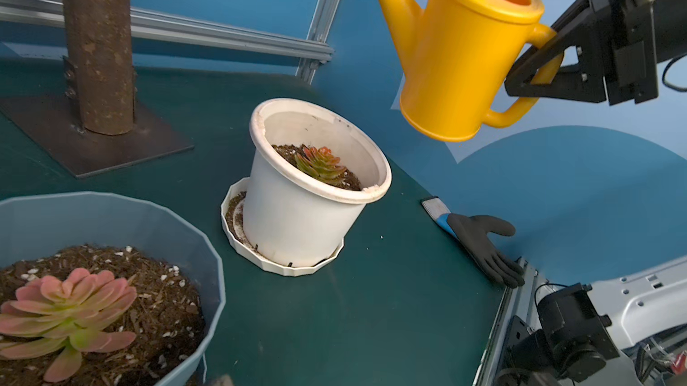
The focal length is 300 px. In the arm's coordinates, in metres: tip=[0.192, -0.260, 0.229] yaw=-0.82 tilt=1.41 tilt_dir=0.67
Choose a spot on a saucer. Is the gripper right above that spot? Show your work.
Saucer: at (292, 271)
Where the gripper would land: below the picture
Gap right in the picture ≈ -0.014 m
Gap up in the picture ≈ 0.200 m
Picture right, in the arm's axes = (cos(yaw), sin(yaw)) = (cos(-0.82), sin(-0.82)) = (0.682, -0.731)
Picture up, in the arm's axes = (-sin(yaw), cos(yaw)) = (0.731, 0.682)
Move = gap right · picture right + gap up · picture up = -0.014 · (0.682, -0.731) + 0.200 · (0.731, 0.682) = (0.137, 0.147) m
Target = tip + move = (0.192, -0.260) + (0.137, 0.147) = (0.329, -0.113) m
Length of the move = √(0.137² + 0.147²) = 0.201 m
Lined up (within 0.02 m)? 0.201 ≥ 0.02, so no
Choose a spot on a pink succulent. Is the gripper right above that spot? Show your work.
Pink succulent: at (62, 308)
Where the gripper would land: below the picture
Gap right in the picture ≈ -0.135 m
Gap up in the picture ≈ 0.055 m
Picture right, in the arm's axes = (cos(yaw), sin(yaw)) = (cos(-0.82), sin(-0.82)) = (0.682, -0.731)
Picture up, in the arm's axes = (-sin(yaw), cos(yaw)) = (0.731, 0.682)
Move = gap right · picture right + gap up · picture up = -0.135 · (0.682, -0.731) + 0.055 · (0.731, 0.682) = (-0.052, 0.136) m
Target = tip + move = (0.192, -0.260) + (-0.052, 0.136) = (0.140, -0.124) m
Length of the move = √((-0.052)² + 0.136²) = 0.146 m
Lined up (within 0.02 m)? 0.146 ≥ 0.02, so no
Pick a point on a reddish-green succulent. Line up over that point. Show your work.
Reddish-green succulent: at (320, 160)
Where the gripper would land: below the picture
Gap right in the picture ≈ -0.030 m
Gap up in the picture ≈ 0.263 m
Picture right, in the arm's axes = (cos(yaw), sin(yaw)) = (cos(-0.82), sin(-0.82)) = (0.682, -0.731)
Picture up, in the arm's axes = (-sin(yaw), cos(yaw)) = (0.731, 0.682)
Move = gap right · picture right + gap up · picture up = -0.030 · (0.682, -0.731) + 0.263 · (0.731, 0.682) = (0.172, 0.201) m
Target = tip + move = (0.192, -0.260) + (0.172, 0.201) = (0.364, -0.059) m
Length of the move = √(0.172² + 0.201²) = 0.265 m
Lined up before moving (within 0.02 m)? 0.265 ≥ 0.02, so no
